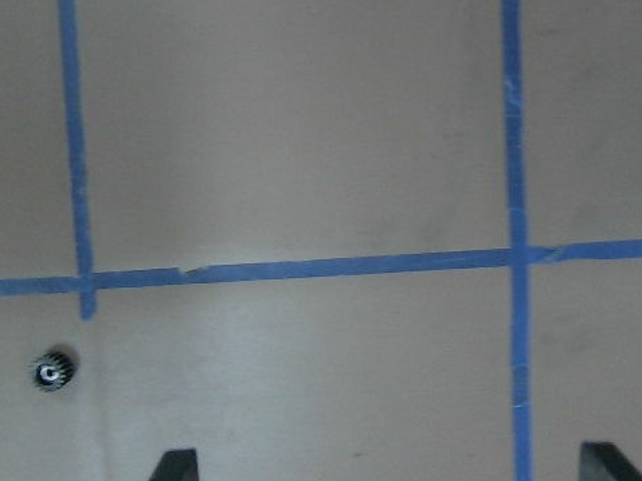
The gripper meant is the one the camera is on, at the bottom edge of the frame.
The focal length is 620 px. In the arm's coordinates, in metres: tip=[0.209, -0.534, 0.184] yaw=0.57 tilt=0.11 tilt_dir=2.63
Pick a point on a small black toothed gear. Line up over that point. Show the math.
Small black toothed gear: at (54, 370)
Where the gripper would land: (379, 332)
Offset right in the image: about -0.190 m
Offset up in the image: about -0.018 m
Image right, in the arm's axes = (cos(yaw), sin(yaw)) = (cos(0.57), sin(0.57)) = (0.842, 0.540)
Image up, in the arm's axes = (-sin(yaw), cos(yaw)) = (-0.540, 0.842)
Move = offset right * image right + offset up * image up = -0.190 * (0.842, 0.540) + (-0.018) * (-0.540, 0.842) = (-0.150, -0.118) m
Goal = tip + move = (0.209, -0.534) + (-0.150, -0.118) = (0.059, -0.652) m
Length of the move = sqrt((-0.150)^2 + (-0.118)^2) = 0.191 m
Lined up before moving (within 0.02 m)? 0.191 >= 0.02, so no
